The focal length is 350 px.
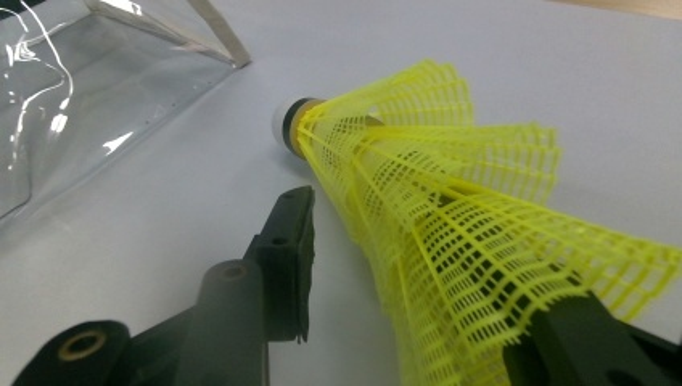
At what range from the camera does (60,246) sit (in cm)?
14.7

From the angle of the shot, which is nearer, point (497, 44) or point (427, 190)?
point (427, 190)

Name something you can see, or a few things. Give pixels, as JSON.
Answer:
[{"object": "shuttlecock", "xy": [449, 200]}]

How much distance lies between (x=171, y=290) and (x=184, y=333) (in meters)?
0.075

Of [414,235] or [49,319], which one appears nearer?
[414,235]

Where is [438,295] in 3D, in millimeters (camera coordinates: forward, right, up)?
(72, 20, -21)

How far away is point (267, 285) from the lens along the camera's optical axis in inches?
2.86

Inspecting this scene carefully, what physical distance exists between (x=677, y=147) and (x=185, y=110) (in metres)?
0.233

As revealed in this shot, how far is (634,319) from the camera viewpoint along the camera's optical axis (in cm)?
8.5

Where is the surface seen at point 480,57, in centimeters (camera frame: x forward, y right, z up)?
(19.5, 7.8, 7.6)

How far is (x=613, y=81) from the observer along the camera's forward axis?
16.8 centimetres

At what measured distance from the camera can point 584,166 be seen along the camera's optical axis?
13.9 centimetres

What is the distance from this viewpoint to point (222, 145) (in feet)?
0.576

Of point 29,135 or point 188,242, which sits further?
point 29,135

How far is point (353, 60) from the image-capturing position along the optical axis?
8.22 inches

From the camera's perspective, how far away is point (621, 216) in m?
0.124

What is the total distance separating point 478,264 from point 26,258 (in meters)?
0.178

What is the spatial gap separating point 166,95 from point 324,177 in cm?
14.6
